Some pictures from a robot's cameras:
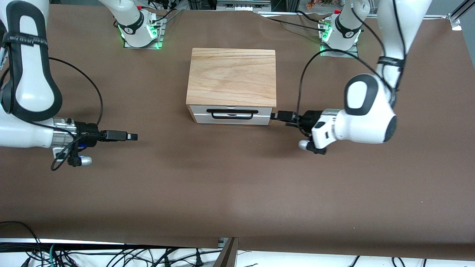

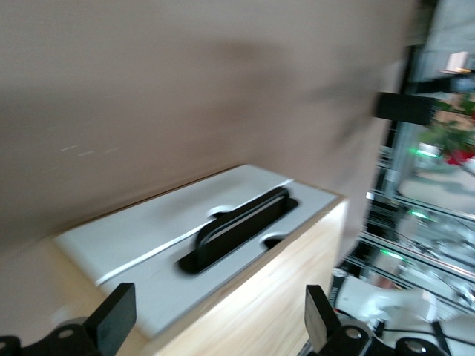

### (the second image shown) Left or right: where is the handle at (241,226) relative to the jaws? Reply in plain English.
With the gripper as reference, the handle at (241,226) sits to the right.

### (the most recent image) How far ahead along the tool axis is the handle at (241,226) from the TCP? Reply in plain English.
Along the gripper's pointing direction, the handle at (241,226) lies ahead of the fingertips by 15.8 cm.

